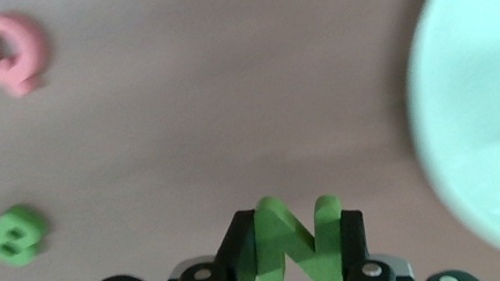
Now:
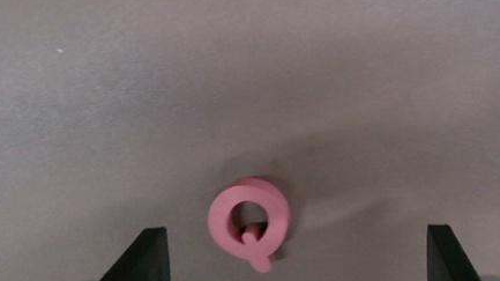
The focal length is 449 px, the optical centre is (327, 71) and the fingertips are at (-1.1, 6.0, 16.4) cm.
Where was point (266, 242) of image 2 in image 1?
[15, 72]
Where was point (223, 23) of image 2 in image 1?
out of view
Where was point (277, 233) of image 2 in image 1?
[26, 66]
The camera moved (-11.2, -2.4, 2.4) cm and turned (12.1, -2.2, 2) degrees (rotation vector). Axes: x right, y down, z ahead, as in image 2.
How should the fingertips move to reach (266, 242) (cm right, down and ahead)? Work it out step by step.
In image 1: (15, 72)
Lens distortion: small
Without the rotation = (15, 72) rotated by (-12.1, 2.2, -2) degrees = (34, 178)
Shift in x = 34 - 266 = -232 px
Pixels from centre = 34 - 327 = -293 px
Depth = (focal length * move right - pixels from centre * move ahead) / shift = (449 * (-11.2) - (-293) * 2.4) / (-232) = (-5028.8 - (-703.2)) / (-232) = -4325.6 / (-232) = 18.6 cm
Right of the camera = (x - centre x) * depth / focal length = (266 - 327) * 18.6 / 449 = -2.5 cm
Down from the camera = (y - centre y) * depth / focal length = (242 - 71) * 18.6 / 449 = 7.1 cm
From the fingertips = (right, down, depth) - fingertips = (-2.5, 7.1, 18.6) - (-1.1, 6.0, 16.4) = (-1.4, 1.1, 2.2) cm
Between the fingers? no
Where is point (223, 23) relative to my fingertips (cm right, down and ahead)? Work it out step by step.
In image 1: out of view, so can't triangulate
Depth by eye ≈ 18.3 cm
Right of the camera = (x - centre x) * depth / focal length = (223 - 327) * 18.3 / 449 = -4.2 cm
Down from the camera = (y - centre y) * depth / focal length = (23 - 71) * 18.3 / 449 = -2.0 cm
From the fingertips = (right, down, depth) - fingertips = (-4.2, -2.0, 18.3) - (-1.1, 6.0, 16.4) = (-3.1, -8.0, 1.9) cm
Between the fingers? no
